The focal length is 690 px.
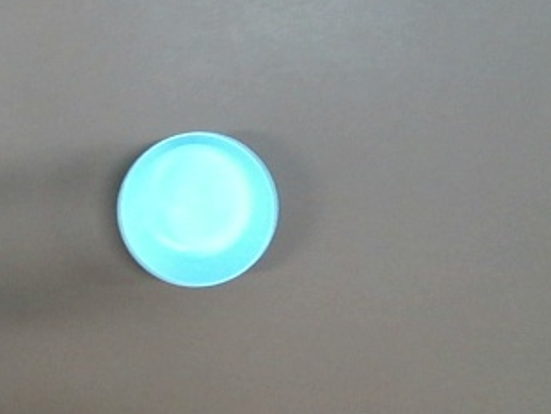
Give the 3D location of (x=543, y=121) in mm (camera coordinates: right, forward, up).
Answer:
(215, 590, 70)

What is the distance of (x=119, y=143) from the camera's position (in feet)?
1.789

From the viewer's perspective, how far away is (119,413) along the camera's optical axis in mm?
587

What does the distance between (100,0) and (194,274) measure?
0.230 metres

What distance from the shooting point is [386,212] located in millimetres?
586

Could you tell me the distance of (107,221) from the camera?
55.5 centimetres

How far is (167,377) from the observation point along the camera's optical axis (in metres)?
0.587

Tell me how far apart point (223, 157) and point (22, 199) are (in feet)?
0.552

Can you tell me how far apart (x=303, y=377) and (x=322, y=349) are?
0.030 metres

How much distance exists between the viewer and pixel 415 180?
585mm

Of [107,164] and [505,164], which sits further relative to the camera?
[505,164]

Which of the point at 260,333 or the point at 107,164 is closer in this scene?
the point at 107,164

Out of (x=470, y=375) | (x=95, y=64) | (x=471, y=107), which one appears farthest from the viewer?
(x=470, y=375)

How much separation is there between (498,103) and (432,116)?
2.13 inches

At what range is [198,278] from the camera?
0.552 m

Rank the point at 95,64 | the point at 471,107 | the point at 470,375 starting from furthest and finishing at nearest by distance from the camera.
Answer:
the point at 470,375, the point at 471,107, the point at 95,64

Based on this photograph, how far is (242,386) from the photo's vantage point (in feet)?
1.961

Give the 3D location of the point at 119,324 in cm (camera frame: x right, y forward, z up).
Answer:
(-13.2, 57.3, -9.9)

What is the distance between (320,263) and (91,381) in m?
0.219

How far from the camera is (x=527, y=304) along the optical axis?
24.34 inches

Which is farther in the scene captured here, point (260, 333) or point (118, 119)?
point (260, 333)

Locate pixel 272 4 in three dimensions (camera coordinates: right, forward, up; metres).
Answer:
(-0.003, 0.542, 0.160)

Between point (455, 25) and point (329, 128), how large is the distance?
0.128 m
